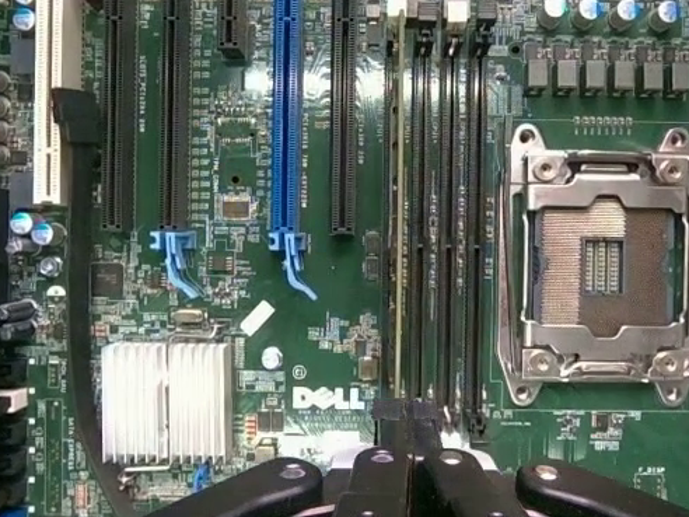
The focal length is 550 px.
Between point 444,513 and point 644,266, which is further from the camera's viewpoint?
point 644,266

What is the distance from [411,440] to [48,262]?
0.507 feet

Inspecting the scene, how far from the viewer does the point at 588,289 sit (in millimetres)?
198

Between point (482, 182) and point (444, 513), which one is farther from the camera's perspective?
point (482, 182)

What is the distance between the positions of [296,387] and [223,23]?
0.134m

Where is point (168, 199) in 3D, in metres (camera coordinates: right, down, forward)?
(-0.063, -0.021, 0.200)

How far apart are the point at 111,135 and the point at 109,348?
0.249 feet

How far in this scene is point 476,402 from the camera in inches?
7.83

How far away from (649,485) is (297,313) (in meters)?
0.147

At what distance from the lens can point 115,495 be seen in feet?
0.679

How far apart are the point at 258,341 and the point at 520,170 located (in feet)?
0.377

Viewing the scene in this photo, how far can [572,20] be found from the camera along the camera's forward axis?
0.196 m

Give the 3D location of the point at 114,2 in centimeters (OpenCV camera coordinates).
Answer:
(-8.2, -9.2, 19.8)

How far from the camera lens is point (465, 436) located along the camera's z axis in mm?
195

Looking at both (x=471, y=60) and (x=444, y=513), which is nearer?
(x=444, y=513)

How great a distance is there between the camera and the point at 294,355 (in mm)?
206

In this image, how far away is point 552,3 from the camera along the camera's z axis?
0.191 m

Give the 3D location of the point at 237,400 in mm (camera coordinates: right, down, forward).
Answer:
(-40, 52, 207)

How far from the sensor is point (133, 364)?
0.655ft

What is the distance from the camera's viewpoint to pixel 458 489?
0.095m

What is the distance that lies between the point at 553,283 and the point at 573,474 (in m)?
0.110
